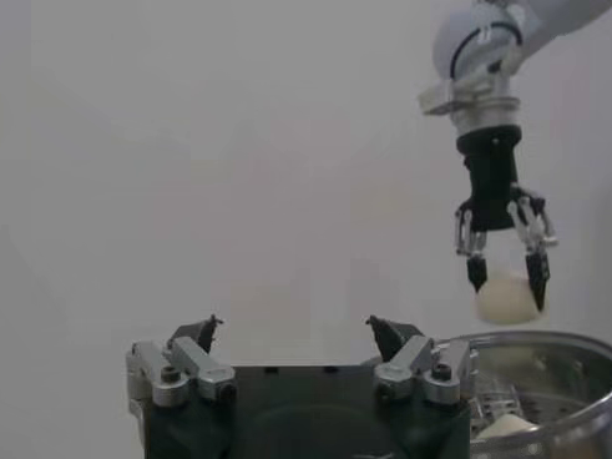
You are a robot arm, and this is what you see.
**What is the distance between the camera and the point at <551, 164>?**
roughly 86.4 cm

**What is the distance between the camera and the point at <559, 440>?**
roughly 28.2 cm

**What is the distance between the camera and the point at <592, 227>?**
roughly 88.1 cm

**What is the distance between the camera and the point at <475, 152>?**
roughly 46.3 cm

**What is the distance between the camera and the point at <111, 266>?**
roughly 61.6 cm

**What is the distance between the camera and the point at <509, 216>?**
roughly 44.6 cm

